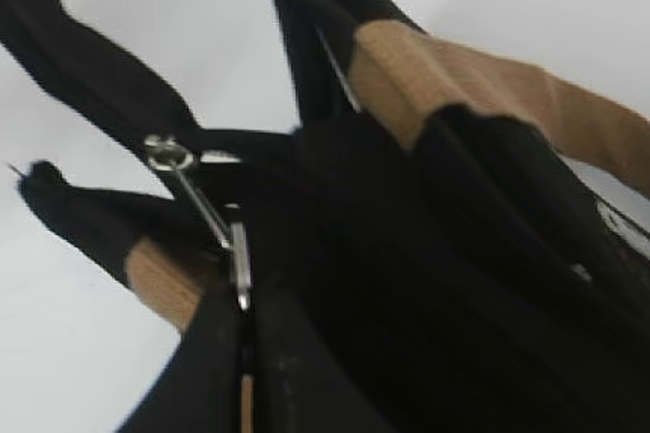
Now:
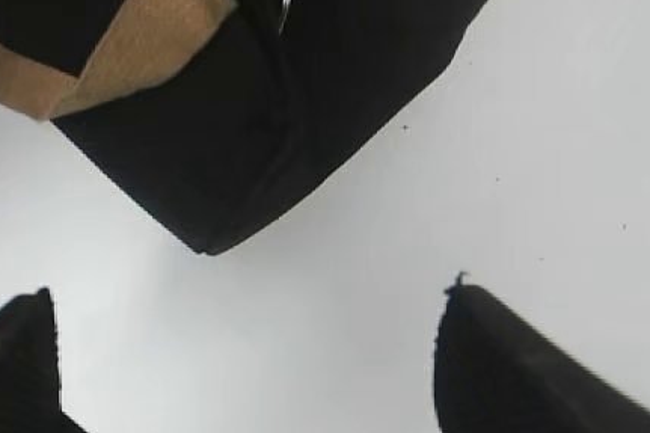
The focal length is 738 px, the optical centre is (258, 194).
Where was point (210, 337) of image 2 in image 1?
out of view
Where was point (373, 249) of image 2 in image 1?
out of view
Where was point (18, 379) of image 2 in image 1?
on the gripper
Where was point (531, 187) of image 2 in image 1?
out of view
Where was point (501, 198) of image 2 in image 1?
out of view
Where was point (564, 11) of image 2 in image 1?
out of view
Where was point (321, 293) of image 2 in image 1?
out of view
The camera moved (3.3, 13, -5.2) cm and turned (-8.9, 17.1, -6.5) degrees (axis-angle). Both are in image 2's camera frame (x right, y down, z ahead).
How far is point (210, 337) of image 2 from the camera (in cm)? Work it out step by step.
Same point in image 1: out of view, so can't triangulate
Depth ≈ 36.4 cm
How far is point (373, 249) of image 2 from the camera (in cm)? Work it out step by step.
Same point in image 1: out of view, so can't triangulate
Depth ≈ 37.0 cm
